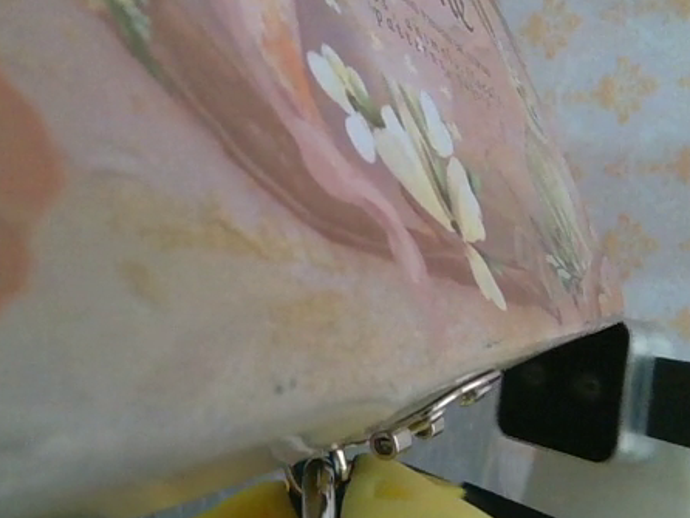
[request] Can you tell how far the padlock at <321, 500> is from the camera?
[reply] around 73 mm
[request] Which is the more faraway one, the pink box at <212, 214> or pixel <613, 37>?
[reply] pixel <613, 37>
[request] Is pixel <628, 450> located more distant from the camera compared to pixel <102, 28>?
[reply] yes
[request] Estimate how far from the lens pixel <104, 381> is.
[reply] around 47 mm
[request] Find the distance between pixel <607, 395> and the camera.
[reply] around 173 mm
